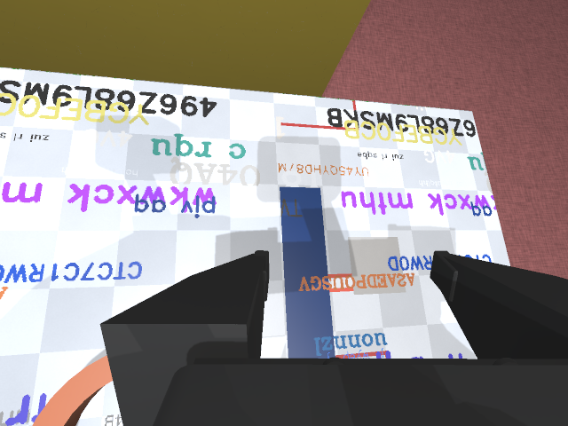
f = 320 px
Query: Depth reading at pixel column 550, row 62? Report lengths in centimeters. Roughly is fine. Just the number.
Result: 147
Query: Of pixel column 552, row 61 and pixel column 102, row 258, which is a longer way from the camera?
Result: pixel column 552, row 61
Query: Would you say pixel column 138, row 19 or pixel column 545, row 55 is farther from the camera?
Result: pixel column 545, row 55
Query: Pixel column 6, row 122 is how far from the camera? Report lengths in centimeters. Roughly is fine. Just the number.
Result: 20
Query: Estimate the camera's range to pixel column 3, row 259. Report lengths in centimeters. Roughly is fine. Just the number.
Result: 18
